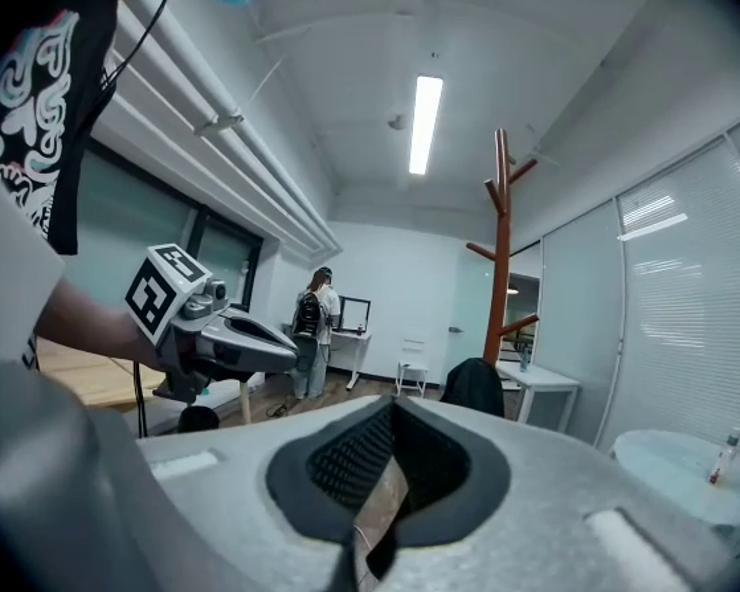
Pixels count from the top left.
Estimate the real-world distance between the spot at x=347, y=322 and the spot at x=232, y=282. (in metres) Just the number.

1.58

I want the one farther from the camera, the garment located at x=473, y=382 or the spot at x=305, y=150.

spot at x=305, y=150

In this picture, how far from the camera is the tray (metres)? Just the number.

no tray visible

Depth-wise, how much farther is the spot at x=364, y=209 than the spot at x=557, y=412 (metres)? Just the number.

2.10

